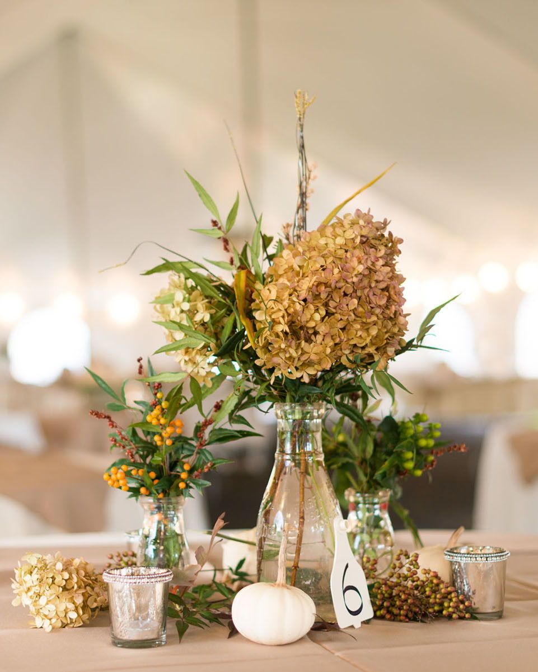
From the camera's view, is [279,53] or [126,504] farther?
[279,53]

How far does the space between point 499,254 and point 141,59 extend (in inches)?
141

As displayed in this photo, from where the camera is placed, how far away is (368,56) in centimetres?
720

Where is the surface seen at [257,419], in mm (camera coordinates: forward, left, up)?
(7238, 101, -722)

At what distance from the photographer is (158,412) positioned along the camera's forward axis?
3.16 ft

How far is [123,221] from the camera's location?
7449mm

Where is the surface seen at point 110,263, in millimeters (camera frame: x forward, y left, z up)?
(7402, 1397, 639)

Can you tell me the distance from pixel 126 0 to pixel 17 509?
17.1 ft

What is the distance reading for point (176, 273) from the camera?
39.4 inches

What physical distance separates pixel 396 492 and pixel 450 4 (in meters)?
6.57

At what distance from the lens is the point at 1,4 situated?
6.50 metres

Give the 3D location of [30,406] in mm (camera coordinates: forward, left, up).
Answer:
(6977, 1982, -584)

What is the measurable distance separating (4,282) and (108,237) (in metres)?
0.97

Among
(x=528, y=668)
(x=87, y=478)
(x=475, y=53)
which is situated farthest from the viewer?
(x=475, y=53)

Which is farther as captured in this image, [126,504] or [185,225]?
[185,225]

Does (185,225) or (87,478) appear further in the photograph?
(185,225)

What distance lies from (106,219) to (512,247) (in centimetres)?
353

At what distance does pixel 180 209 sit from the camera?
24.8 ft

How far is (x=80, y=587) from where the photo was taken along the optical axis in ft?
2.92

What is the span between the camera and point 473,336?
731cm

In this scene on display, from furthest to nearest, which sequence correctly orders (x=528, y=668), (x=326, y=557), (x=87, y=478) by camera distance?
(x=87, y=478)
(x=326, y=557)
(x=528, y=668)

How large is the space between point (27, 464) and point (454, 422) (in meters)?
4.03

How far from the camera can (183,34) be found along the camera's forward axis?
23.9ft
